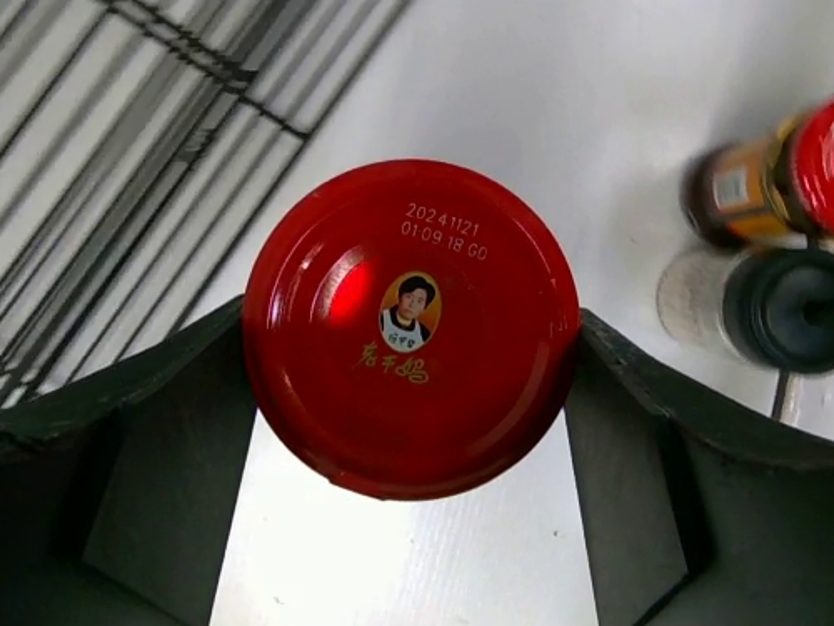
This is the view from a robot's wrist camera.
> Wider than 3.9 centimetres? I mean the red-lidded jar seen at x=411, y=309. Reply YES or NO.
YES
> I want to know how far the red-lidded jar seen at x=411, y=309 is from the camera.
about 12.5 centimetres
